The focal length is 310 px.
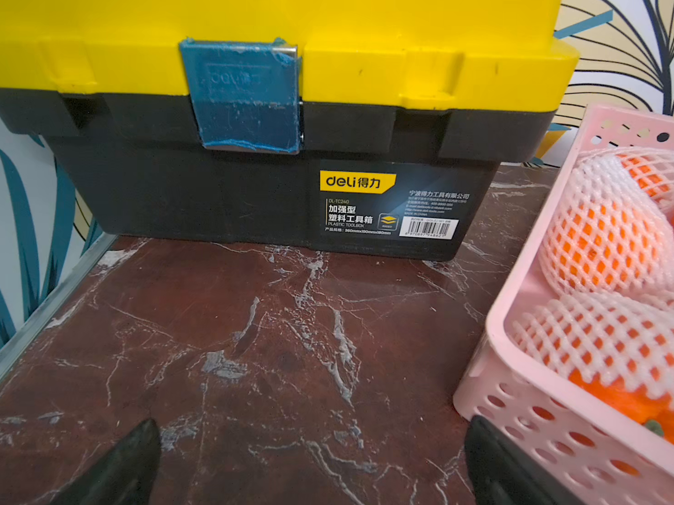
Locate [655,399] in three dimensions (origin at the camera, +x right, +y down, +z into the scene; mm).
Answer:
(118, 52, 125)

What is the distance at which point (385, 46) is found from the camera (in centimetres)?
16.4

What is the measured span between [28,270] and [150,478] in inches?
11.83

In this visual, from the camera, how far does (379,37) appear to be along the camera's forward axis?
6.49 inches

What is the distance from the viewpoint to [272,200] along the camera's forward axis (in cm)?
23.9

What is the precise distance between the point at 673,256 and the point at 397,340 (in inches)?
7.33

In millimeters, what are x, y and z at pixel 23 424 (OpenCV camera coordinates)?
(-189, 97, 168)

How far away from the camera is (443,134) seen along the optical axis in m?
0.191

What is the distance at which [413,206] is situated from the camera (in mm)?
238

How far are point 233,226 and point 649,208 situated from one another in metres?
0.300

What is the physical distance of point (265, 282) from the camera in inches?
9.99

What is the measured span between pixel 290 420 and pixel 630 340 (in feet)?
0.555

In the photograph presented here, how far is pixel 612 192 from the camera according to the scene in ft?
0.739

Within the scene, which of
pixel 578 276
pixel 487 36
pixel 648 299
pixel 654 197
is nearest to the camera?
pixel 487 36

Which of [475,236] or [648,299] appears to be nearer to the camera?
[648,299]

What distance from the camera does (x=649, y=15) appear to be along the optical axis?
0.340m

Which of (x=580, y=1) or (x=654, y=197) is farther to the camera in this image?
(x=580, y=1)

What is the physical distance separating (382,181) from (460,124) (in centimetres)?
6.0

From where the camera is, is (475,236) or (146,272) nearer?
(146,272)

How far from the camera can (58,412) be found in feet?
0.569

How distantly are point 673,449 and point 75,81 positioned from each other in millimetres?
316

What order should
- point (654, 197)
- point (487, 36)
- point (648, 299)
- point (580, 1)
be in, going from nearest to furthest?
point (487, 36), point (648, 299), point (654, 197), point (580, 1)

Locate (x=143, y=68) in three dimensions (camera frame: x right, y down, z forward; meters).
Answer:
(-0.111, -0.099, 0.167)
